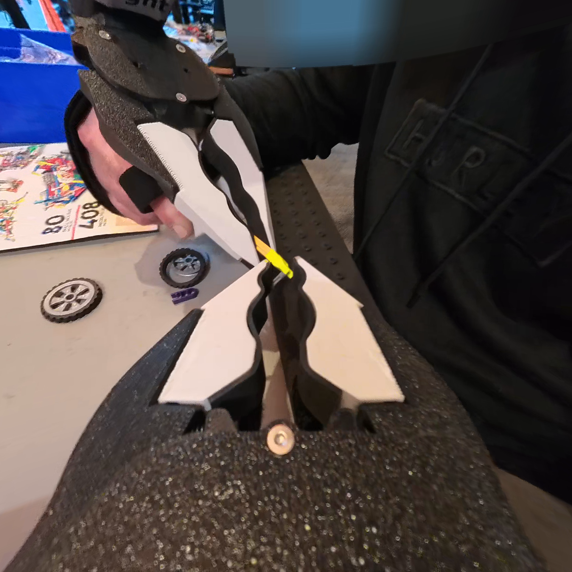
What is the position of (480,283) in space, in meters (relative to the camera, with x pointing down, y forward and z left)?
(-0.002, 0.218, -0.177)

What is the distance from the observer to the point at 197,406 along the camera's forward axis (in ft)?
0.20

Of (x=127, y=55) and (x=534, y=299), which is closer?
(x=127, y=55)

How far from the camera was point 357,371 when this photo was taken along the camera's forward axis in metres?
0.07

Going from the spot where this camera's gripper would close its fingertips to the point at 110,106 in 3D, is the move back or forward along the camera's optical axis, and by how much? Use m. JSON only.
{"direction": "back", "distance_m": 0.027}

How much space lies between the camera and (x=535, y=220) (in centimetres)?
18.2

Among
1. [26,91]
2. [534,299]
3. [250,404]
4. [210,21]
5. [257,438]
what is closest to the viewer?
[257,438]

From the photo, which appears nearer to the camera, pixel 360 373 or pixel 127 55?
pixel 360 373

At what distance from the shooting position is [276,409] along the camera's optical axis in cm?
18.3

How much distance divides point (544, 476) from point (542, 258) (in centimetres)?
23.8

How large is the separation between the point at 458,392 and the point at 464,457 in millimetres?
240

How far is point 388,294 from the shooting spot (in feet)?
0.87

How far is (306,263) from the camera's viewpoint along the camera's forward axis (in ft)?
0.41

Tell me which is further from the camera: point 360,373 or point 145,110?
point 145,110

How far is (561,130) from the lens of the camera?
166 mm

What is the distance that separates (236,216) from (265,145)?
0.25m

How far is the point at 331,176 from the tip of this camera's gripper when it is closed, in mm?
2025

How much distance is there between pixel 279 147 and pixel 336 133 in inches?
3.57

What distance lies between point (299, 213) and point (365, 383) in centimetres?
26.2

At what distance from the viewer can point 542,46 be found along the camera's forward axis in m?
0.17

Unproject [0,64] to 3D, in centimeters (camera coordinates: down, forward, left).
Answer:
(-28.1, 30.5, 36.2)

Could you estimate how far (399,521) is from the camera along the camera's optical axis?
4.1 cm

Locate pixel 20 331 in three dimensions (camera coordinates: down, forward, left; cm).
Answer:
(3.8, 20.3, 22.5)

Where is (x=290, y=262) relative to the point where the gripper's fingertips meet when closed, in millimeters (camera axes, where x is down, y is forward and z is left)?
(-10, 98, -4)

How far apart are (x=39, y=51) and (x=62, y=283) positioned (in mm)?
484

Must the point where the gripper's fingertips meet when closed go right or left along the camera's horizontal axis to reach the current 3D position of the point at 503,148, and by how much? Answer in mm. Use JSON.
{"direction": "right", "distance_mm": 174}

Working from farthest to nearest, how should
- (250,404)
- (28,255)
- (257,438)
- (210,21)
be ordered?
(210,21) → (28,255) → (250,404) → (257,438)
